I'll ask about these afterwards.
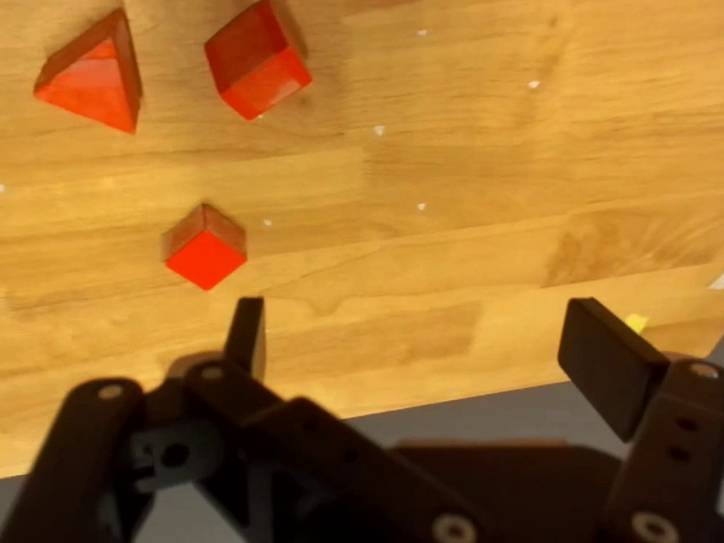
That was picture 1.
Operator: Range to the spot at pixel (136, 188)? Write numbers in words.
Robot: thirty-two centimetres
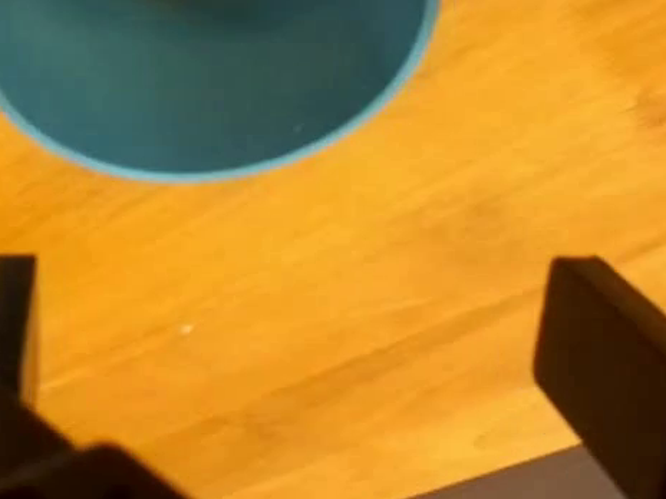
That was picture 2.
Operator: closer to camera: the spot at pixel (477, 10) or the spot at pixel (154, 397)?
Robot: the spot at pixel (477, 10)
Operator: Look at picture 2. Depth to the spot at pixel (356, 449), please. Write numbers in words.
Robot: fifty-one centimetres
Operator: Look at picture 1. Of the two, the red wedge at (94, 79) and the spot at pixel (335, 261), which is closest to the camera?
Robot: the red wedge at (94, 79)
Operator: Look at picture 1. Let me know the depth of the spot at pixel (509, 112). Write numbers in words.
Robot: thirty-five centimetres
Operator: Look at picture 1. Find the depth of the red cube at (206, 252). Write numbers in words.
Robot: thirty-three centimetres
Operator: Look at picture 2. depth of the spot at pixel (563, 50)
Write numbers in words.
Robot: thirty-two centimetres
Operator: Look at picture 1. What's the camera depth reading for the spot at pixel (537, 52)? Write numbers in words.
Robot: thirty-three centimetres
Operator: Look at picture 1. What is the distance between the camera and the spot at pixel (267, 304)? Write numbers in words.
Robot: forty-one centimetres
